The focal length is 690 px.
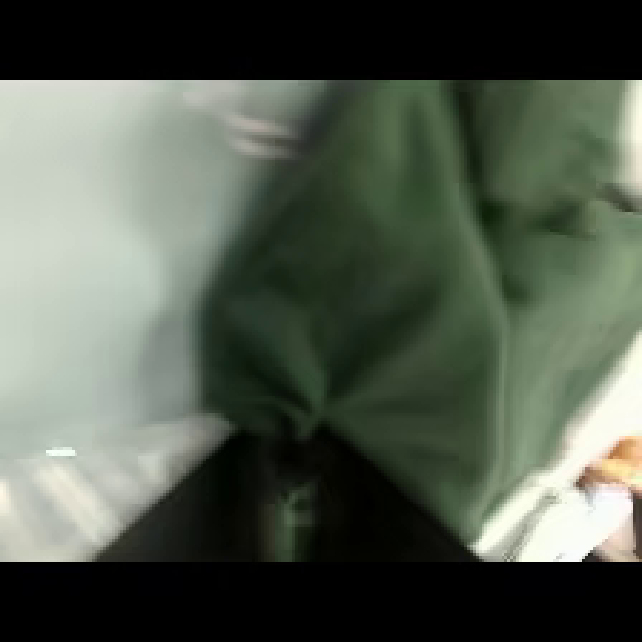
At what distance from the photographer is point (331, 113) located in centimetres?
14.0

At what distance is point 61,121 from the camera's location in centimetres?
10.4

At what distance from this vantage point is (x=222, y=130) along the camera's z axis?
0.410 ft

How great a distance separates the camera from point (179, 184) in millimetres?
125

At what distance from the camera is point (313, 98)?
0.14m

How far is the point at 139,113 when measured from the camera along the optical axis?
112mm

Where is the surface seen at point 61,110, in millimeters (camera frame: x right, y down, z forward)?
(-36, -33, 103)

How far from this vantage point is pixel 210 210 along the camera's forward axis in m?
0.13

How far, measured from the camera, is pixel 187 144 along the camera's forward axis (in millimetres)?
122

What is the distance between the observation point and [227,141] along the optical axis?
127 millimetres
